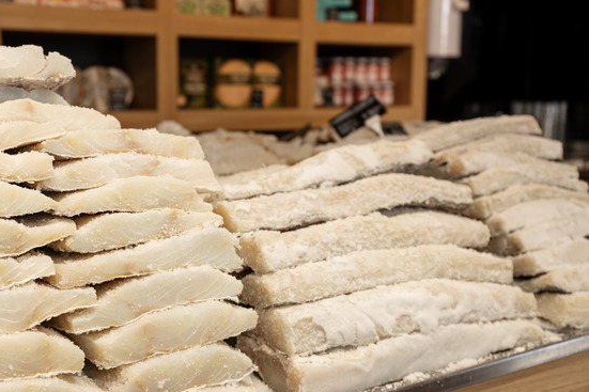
the salted fish fillet at x=385, y=358 distance to camera (meters): 0.841
